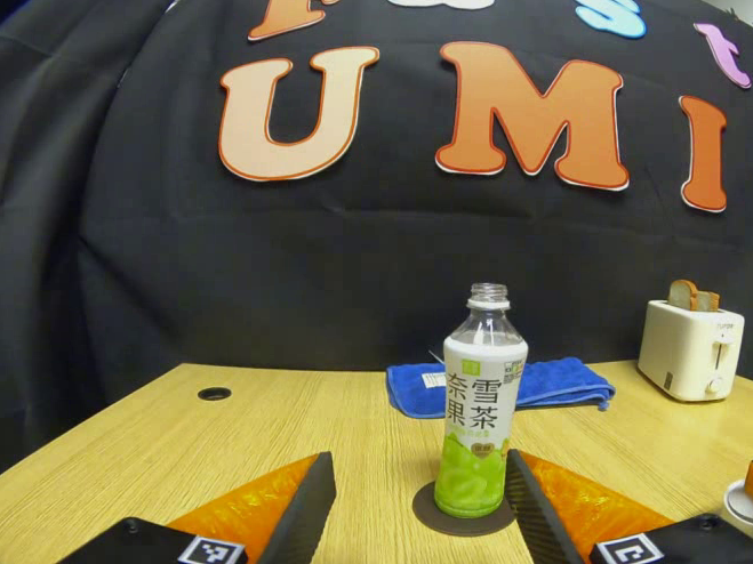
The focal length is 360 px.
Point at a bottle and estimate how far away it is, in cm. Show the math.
Pixel: (485, 357)
Edges: (446, 396), (514, 405)
Size in pixels = √((514 − 446)² + (405 − 396)²) = 69 px
Actual size ≈ 1.8 cm
Distance from the camera = focal length × actual size / size in pixels = 360 × 1.8 / 69 = 9.4 cm
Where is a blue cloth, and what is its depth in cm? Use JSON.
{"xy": [560, 383], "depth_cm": 19.2}
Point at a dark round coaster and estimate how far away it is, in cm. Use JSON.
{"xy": [443, 523], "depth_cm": 9.1}
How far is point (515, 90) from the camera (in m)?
0.201
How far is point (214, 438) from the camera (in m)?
0.129
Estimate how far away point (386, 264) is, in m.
0.223
